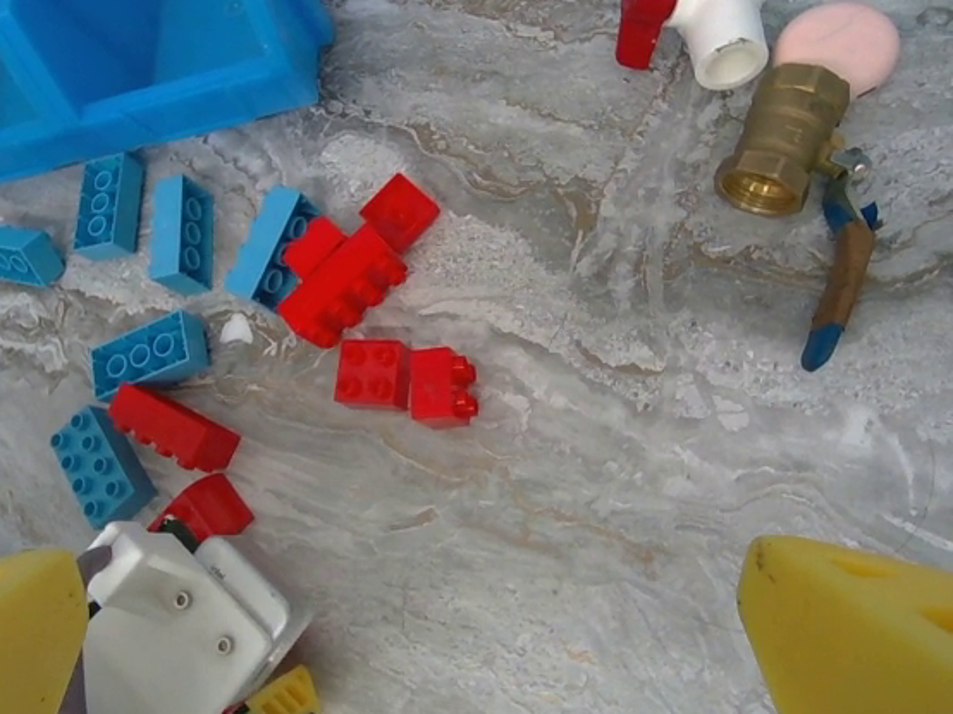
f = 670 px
If your eyes travel down the frame, which of the red handle or the brass fitting is the final one they meet? the brass fitting
A stop to keep the brass fitting from being dragged toward the gripper should go on which side of the brass fitting, left or right, in the camera's view? left
In a coordinate system for this image where y increases upward, would the red handle get a lower y value than the brass fitting? no
To set a sponge in the same half of the image as the red handle, should the robot put it in the right or left half? right
